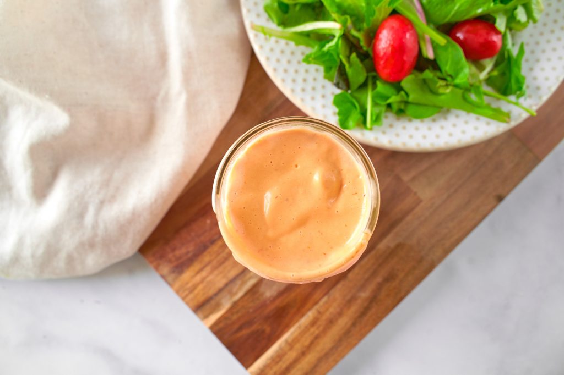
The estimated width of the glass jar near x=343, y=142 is 75 millimeters.
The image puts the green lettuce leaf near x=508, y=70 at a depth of 332 millimeters.
